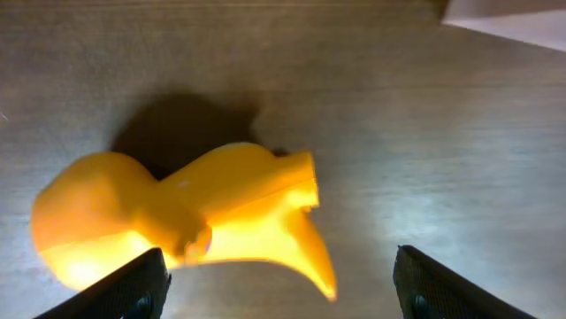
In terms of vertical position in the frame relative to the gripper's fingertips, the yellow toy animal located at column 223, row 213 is further up.
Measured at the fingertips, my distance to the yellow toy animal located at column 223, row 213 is 0.039 m.
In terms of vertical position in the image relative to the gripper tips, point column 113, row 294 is further down.
